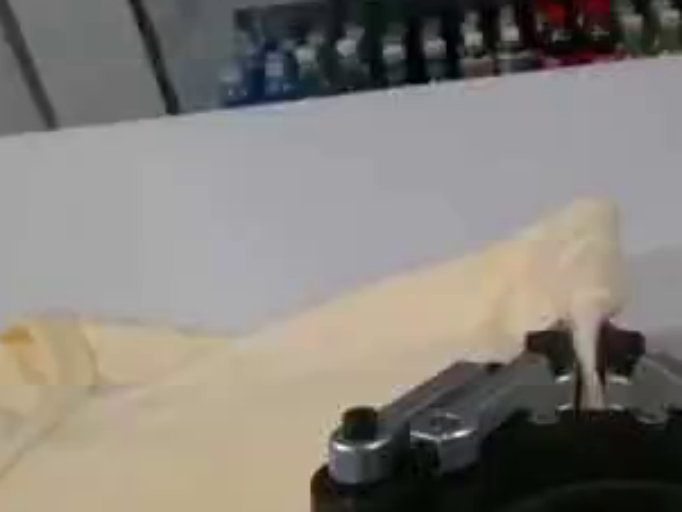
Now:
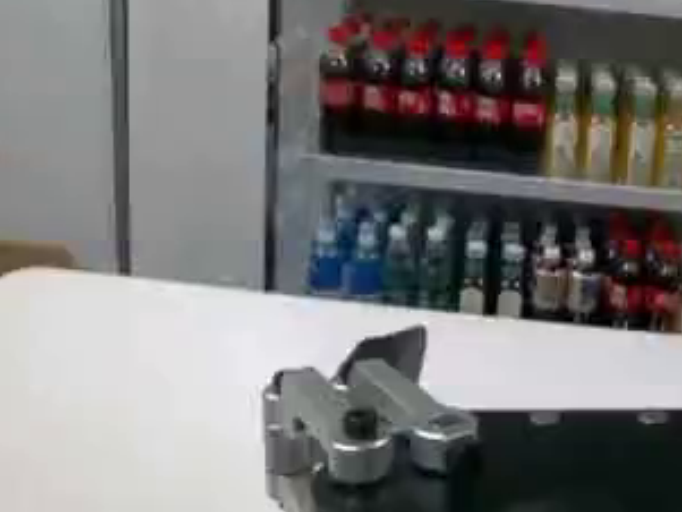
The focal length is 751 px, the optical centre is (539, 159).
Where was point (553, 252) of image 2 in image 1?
[476, 38]
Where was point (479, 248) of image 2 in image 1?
[397, 51]
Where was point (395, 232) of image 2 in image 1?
[302, 54]
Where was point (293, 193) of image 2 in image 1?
[189, 39]
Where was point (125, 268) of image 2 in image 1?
hidden
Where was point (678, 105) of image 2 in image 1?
out of view
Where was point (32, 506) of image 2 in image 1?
out of view
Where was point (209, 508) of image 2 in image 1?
out of view
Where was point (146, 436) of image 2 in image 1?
out of view
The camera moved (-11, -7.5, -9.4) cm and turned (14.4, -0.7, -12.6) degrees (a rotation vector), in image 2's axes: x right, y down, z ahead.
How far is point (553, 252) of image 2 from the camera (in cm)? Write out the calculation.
In image 1: (476, 38)
Lens distortion: small
With the camera's turn undone = (476, 38) rotated by (-14.4, 0.7, 12.6) degrees = (493, 217)
Parallax in x = 493 − 553 = -60 px
Pixels from centre = 493 − 539 = -46 px
Depth = (focal length × move right − pixels from centre × move ahead) / parallax = (751 × (-11) − (-46) × (-9.4)) / (-60) = (-8261 − 432.4) / (-60) = -8693.4 / (-60) = 144.9 cm
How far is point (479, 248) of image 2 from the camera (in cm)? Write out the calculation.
In image 1: (397, 51)
Lens distortion: small
With the camera's turn undone = (397, 51) rotated by (-14.4, 0.7, 12.6) degrees = (414, 212)
Parallax in x = 414 − 479 = -65 px
Pixels from centre = 414 − 539 = -125 px
Depth = (focal length × move right − pixels from centre × move ahead) / parallax = (751 × (-11) − (-125) × (-9.4)) / (-65) = (-8261 − 1175) / (-65) = -9436 / (-65) = 145.2 cm
